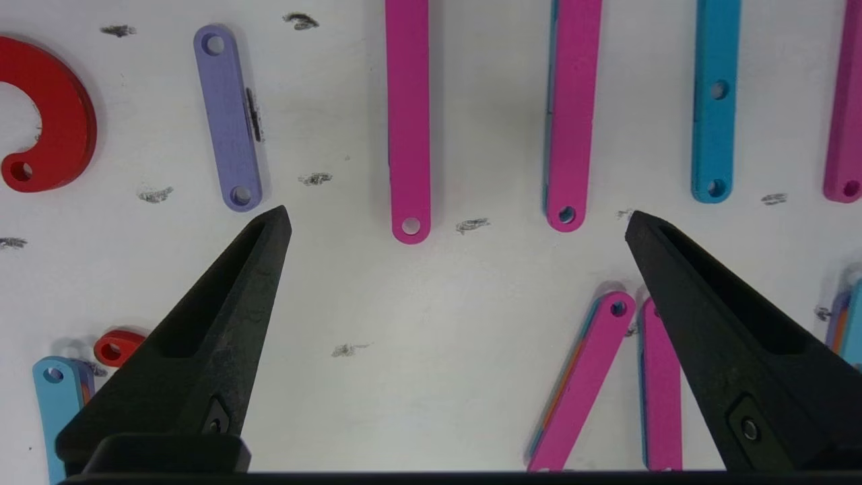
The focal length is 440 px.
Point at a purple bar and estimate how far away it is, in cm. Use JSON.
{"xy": [228, 117], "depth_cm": 20.9}
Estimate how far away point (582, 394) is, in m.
0.250
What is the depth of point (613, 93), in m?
0.225
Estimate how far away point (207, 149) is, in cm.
21.9
